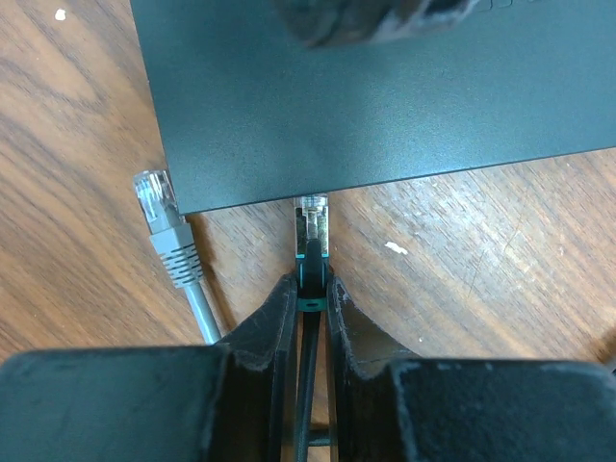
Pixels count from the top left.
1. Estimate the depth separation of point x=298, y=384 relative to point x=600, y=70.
0.036 m
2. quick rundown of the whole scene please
A flat, dark box sits on a brown wood-grain surface, with a cable ending in a clear plug with a grey boot lying by its left corner. Dark gripper fingers reach up from the bottom around a black cable, whose clear-tipped plug is right at the box's near edge.
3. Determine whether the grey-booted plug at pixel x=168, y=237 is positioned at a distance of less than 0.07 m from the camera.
No
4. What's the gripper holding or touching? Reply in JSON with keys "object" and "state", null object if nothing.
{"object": "black cable with a clear-tipped plug", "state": "between the fingertips"}
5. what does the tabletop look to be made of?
Wood, or a wood-look surface
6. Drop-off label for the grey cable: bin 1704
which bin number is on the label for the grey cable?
The label says bin 1704.
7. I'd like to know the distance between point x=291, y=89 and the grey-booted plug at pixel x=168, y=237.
0.070 m
